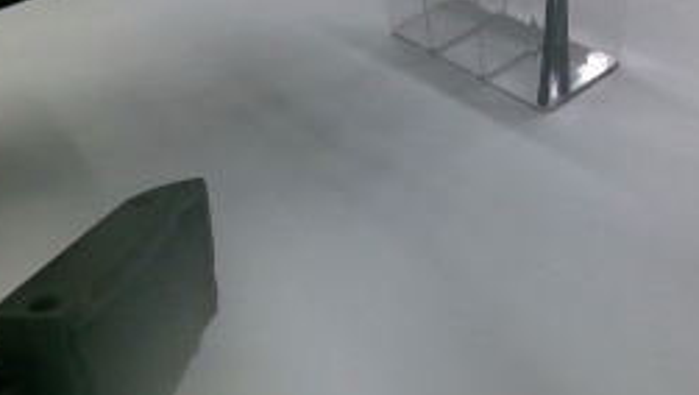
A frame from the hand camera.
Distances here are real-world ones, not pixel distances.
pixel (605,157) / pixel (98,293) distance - 22.5 cm
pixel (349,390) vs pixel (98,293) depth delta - 12.8 cm
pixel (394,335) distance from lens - 20.7 cm
